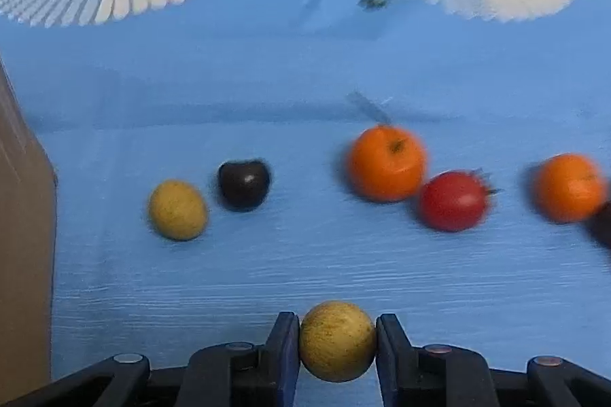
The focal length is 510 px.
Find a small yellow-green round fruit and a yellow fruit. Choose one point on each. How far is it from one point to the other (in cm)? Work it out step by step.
Small yellow-green round fruit: at (336, 339), depth: about 12.8 cm
Yellow fruit: at (177, 210), depth: about 22.3 cm
Offset in the image plane: about 8.0 cm
Depth offset = 22.3 - 12.8 = 9.5 cm
Total distance = sqrt(offset in the image plane^2 + depth offset^2) = sqrt(8.0^2 + 9.5^2) = 12.4 cm
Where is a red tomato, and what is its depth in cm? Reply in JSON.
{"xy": [452, 201], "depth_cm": 23.7}
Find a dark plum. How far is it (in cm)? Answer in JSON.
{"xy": [244, 184], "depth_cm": 23.4}
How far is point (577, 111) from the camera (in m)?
0.30
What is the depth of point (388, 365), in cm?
10.9
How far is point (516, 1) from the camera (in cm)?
36.5
